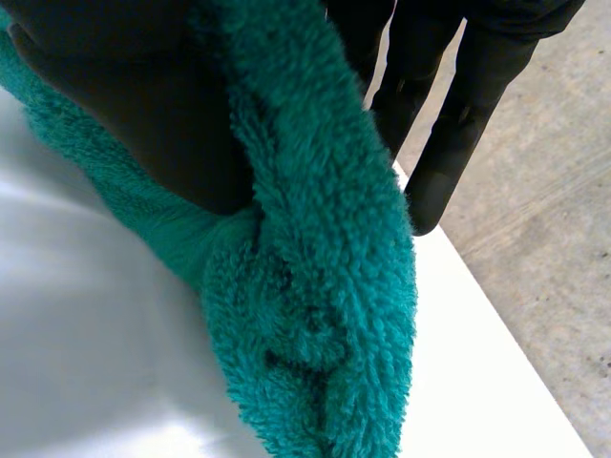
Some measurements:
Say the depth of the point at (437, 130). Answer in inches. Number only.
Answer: 4.9
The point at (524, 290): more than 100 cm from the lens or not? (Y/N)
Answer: N
